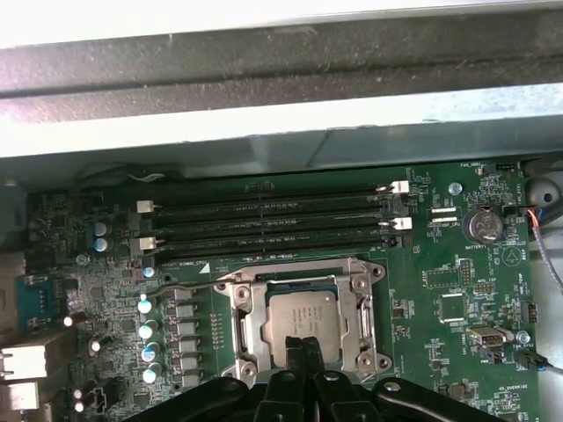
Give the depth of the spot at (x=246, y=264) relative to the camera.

About 208 mm.

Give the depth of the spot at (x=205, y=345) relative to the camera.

About 209 mm.

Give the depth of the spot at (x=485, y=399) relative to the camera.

About 212 mm.

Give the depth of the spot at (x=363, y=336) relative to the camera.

About 204 mm.

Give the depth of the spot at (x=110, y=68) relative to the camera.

About 59 mm.

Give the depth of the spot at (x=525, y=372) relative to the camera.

About 213 mm.

